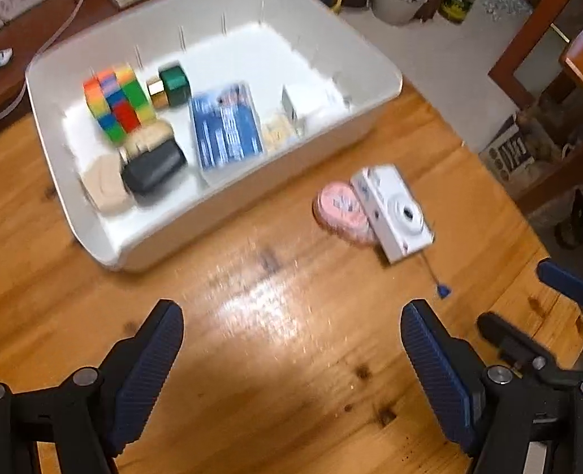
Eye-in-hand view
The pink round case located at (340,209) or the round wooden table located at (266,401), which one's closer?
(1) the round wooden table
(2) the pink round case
1
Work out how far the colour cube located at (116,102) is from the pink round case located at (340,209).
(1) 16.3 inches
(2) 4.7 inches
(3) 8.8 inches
3
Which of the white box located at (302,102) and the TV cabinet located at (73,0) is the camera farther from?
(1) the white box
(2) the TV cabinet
2
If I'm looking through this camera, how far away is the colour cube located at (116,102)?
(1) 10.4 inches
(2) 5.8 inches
1
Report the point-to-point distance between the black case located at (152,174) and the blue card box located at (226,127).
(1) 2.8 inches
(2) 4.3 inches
1
